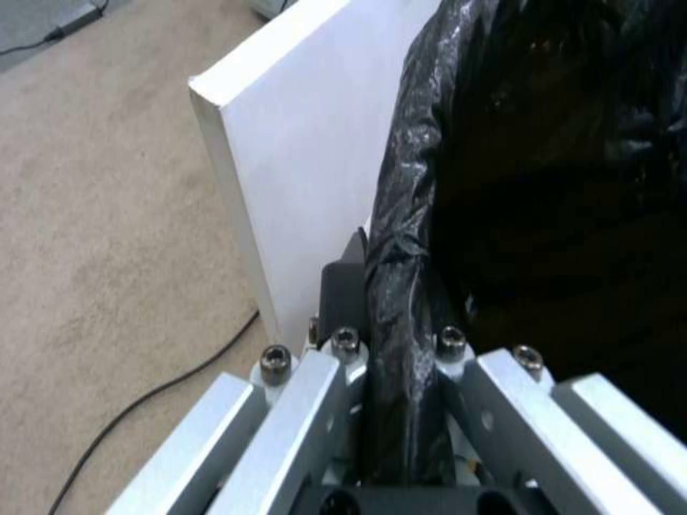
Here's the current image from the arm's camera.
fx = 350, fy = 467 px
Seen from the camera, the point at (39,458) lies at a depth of 19.7 in.
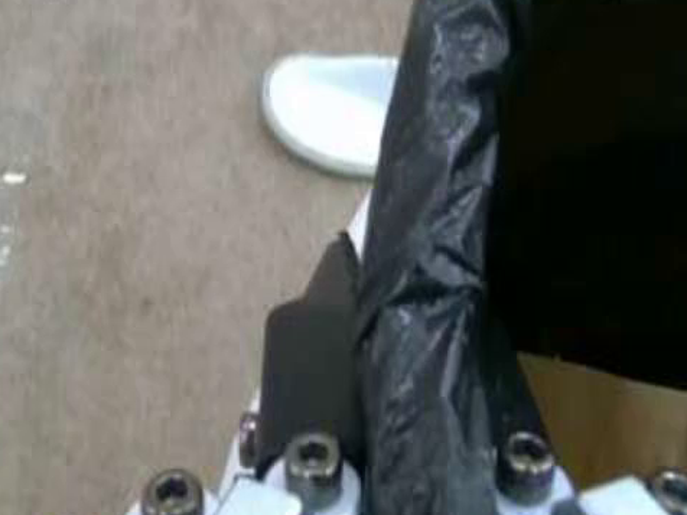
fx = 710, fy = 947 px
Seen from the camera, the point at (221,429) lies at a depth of 20.9 in.
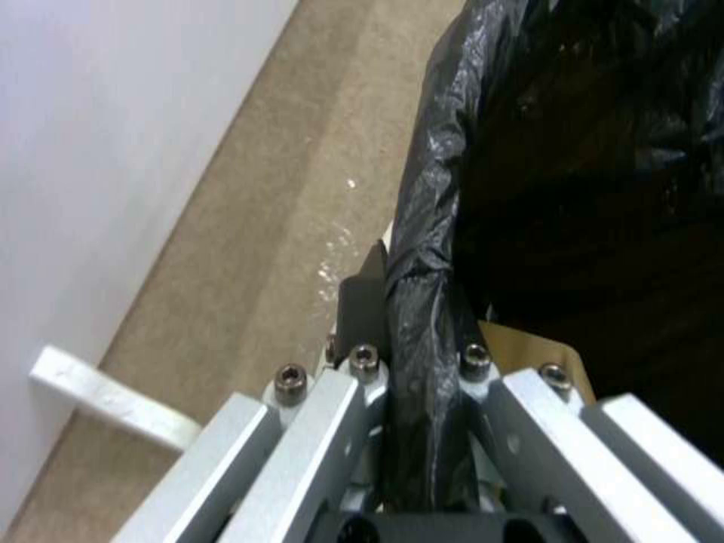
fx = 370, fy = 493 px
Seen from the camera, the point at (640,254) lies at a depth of 8.0 in.
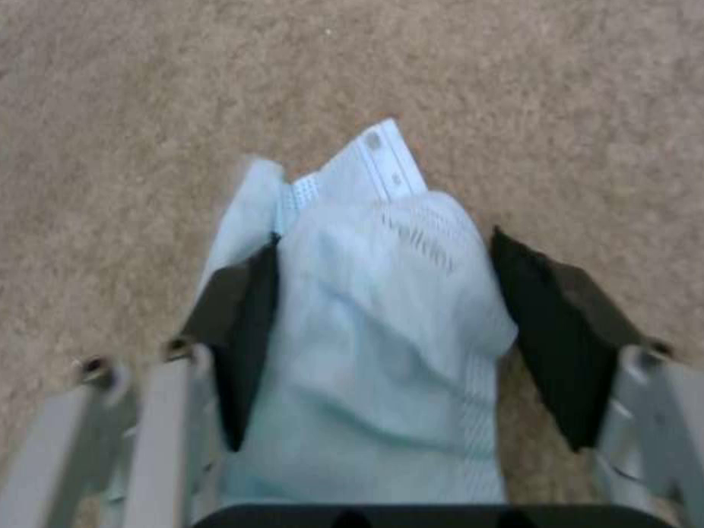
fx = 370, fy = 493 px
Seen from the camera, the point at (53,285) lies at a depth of 6.2 in.
